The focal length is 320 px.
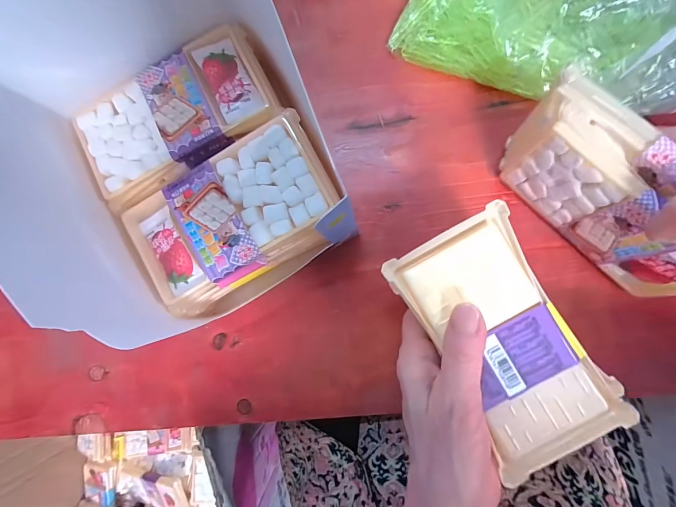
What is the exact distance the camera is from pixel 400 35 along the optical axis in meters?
0.261

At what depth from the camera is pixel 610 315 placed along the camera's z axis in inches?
9.30

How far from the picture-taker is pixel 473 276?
18.6cm

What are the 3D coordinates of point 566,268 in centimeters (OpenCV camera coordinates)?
(17.1, 1.1, 24.2)

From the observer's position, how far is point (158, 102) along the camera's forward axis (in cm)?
21.4

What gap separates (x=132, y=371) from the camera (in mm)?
278

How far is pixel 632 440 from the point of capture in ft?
2.178

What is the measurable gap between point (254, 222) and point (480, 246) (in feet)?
0.450

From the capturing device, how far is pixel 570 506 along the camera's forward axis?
23.8cm

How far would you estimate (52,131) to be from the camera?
21.3cm

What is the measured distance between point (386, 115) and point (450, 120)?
52mm

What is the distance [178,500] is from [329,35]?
2.236 ft

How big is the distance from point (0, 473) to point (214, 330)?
493 mm

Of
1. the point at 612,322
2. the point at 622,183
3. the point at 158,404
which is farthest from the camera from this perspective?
the point at 158,404

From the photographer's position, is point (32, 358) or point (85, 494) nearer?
point (32, 358)

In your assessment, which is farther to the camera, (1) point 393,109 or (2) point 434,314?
(1) point 393,109

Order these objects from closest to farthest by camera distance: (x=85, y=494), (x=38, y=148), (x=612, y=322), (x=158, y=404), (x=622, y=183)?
1. (x=622, y=183)
2. (x=38, y=148)
3. (x=612, y=322)
4. (x=158, y=404)
5. (x=85, y=494)

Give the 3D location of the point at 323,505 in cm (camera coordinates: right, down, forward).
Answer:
(-1.4, 24.3, 31.1)

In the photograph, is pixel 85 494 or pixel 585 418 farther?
pixel 85 494

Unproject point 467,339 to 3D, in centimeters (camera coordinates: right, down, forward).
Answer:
(6.8, 4.5, 16.9)

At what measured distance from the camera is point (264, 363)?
262mm

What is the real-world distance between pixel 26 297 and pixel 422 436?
0.193 metres

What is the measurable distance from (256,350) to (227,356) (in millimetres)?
25
